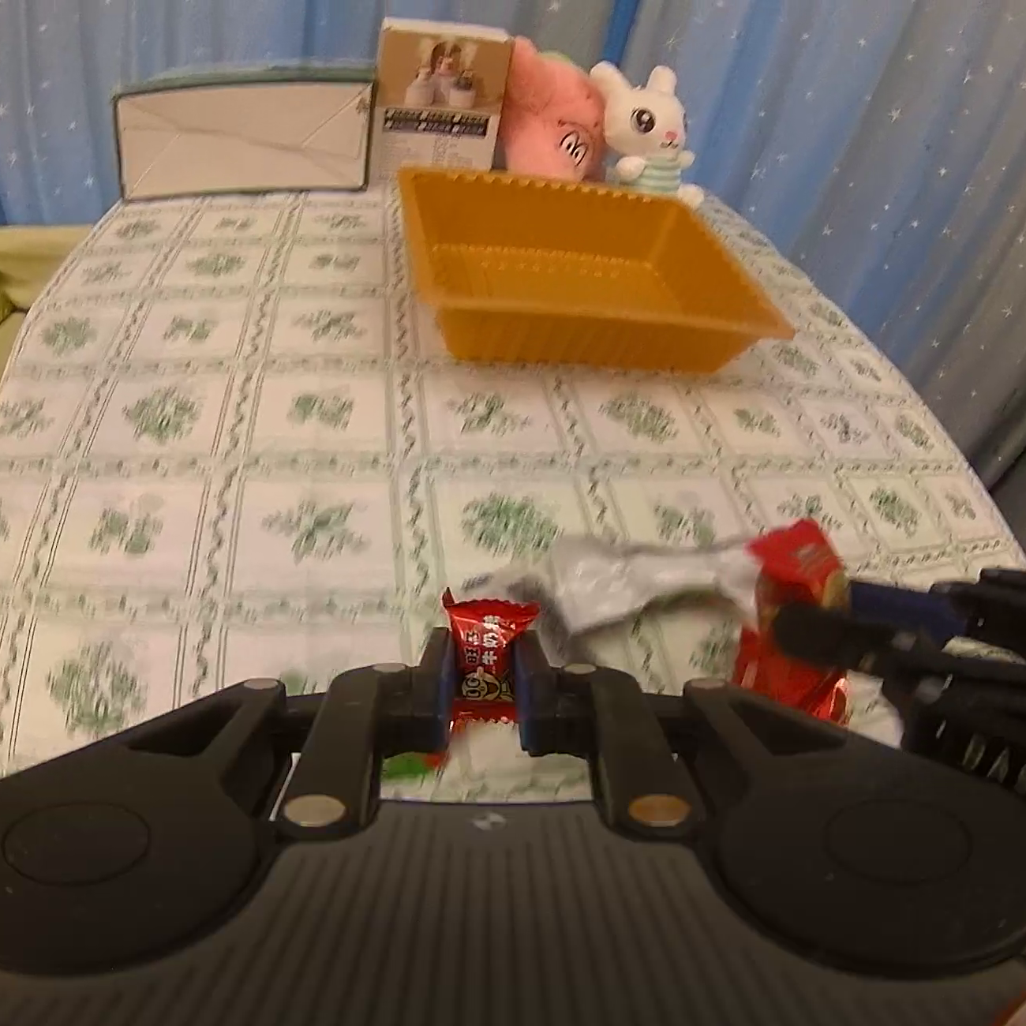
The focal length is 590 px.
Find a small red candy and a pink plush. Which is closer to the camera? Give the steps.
Small red candy: at (489, 652), depth ≈ 14.7 cm
Pink plush: at (555, 123), depth ≈ 55.2 cm
Comparison: 14.7 < 55.2
Answer: small red candy
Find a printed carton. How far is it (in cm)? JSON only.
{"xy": [444, 103], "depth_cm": 50.9}
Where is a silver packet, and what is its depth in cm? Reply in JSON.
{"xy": [622, 581], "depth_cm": 26.9}
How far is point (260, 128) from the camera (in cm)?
47.3
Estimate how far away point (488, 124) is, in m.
0.535
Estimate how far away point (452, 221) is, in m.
0.463
